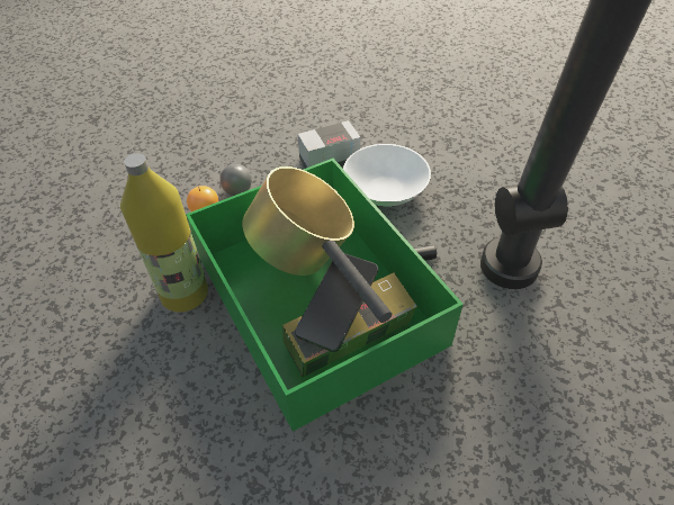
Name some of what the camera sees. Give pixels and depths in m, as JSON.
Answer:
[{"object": "phone", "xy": [333, 307], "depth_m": 0.857}, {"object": "pot", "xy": [313, 216], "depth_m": 1.030}, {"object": "ball", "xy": [235, 179], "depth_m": 1.124}, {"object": "bowl", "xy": [388, 173], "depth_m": 1.205}]

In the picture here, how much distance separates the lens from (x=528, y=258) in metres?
0.972

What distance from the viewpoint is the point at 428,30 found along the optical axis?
1.624 m

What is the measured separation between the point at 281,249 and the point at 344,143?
38.6 cm

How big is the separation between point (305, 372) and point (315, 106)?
2.483ft

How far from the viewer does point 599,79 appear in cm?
67.7

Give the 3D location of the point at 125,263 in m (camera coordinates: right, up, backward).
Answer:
(-0.407, -0.022, -1.053)

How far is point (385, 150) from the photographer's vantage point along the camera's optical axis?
120.2cm

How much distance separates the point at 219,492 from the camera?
2.543 feet

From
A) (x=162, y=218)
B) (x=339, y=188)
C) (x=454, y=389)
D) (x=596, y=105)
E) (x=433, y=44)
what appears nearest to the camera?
(x=596, y=105)

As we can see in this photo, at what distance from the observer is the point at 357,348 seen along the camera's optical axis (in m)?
0.912

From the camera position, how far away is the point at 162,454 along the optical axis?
810mm

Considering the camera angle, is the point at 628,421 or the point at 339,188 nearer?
the point at 628,421

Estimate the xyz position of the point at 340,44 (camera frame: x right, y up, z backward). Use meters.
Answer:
(0.010, 0.598, -1.582)

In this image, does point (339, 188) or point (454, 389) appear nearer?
point (454, 389)

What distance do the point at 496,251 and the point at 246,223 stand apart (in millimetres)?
452

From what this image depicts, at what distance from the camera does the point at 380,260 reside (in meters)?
1.040

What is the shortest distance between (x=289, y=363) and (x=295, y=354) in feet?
0.159
